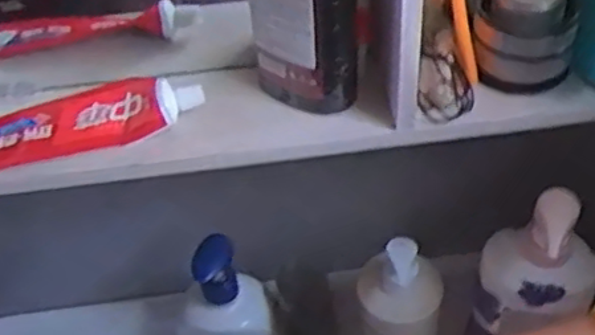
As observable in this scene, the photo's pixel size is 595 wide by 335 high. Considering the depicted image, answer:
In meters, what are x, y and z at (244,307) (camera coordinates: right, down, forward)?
(-0.046, 0.121, 0.639)

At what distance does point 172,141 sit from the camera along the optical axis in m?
0.500

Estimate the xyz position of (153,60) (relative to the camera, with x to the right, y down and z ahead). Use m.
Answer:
(-0.109, -0.081, 0.562)

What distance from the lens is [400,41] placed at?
43.0cm

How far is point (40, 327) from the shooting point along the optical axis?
0.725 metres

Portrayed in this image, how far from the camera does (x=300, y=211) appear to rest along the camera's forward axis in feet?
2.209

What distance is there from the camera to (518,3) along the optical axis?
473mm

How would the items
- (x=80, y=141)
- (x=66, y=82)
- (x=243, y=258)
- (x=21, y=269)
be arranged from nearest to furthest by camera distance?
(x=80, y=141)
(x=66, y=82)
(x=21, y=269)
(x=243, y=258)

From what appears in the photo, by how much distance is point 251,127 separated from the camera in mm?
506

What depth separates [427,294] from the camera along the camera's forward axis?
0.619 metres

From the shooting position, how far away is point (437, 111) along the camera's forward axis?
486 mm

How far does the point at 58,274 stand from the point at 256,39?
0.305 meters

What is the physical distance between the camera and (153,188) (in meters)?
0.510

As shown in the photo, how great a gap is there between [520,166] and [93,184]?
1.347 feet

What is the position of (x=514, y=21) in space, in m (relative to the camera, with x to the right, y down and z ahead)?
(0.143, -0.096, 0.479)

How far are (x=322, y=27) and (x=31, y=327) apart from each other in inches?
17.99

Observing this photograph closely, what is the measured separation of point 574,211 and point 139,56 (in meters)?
0.340

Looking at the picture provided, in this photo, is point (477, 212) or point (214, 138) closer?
point (214, 138)

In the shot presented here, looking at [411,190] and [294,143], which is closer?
[294,143]

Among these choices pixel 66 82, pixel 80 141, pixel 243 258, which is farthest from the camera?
pixel 243 258

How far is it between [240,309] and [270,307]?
50 millimetres

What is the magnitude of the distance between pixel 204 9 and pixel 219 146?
0.138m
